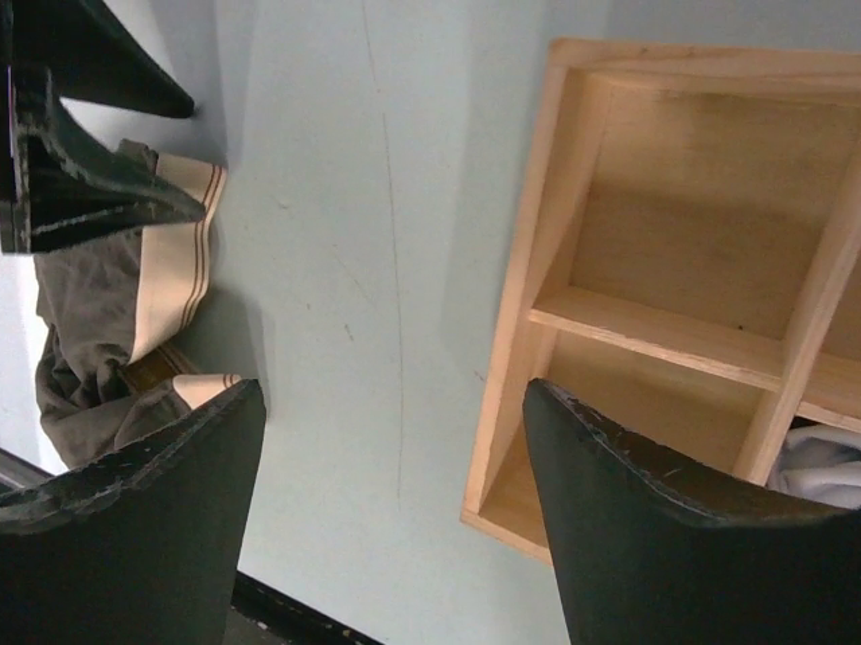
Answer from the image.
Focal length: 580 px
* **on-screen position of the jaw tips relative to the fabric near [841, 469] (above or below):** Above
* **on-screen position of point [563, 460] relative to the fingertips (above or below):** Below
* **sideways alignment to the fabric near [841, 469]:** Right: 111 mm
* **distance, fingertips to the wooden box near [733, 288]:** 120 mm
